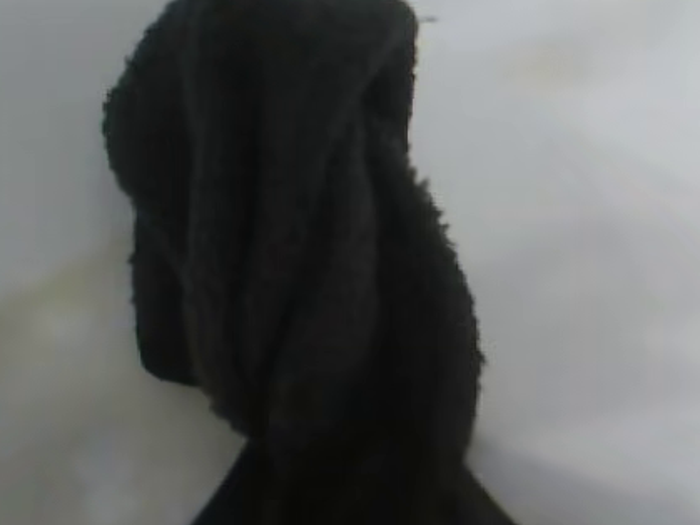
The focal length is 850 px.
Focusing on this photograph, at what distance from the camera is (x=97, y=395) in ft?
0.438

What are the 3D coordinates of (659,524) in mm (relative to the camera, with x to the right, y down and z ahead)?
(42, 36, 120)

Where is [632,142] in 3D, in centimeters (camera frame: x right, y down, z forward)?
(4.1, -1.7, 12.5)

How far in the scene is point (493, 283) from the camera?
0.126 m

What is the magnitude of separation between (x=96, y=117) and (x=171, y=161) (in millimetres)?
33

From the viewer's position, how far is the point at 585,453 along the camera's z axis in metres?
0.122

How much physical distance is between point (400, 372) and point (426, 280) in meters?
0.012

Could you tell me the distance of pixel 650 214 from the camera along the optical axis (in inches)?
4.88

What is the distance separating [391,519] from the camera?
0.101 metres

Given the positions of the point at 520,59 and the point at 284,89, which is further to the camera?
the point at 520,59

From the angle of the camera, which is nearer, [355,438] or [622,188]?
[355,438]

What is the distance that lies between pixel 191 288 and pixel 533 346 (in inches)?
1.98

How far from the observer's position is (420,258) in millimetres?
106

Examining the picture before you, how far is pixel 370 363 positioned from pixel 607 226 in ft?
0.143

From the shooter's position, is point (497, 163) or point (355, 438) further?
point (497, 163)

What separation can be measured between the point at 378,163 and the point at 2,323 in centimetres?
7.0

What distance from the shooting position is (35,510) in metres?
0.133

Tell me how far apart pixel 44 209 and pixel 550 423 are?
8.5 cm

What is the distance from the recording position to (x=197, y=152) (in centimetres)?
10.6

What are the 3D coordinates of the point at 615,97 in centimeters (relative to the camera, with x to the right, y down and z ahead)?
(3.9, -2.4, 12.6)

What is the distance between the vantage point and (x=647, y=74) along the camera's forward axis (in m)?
0.126
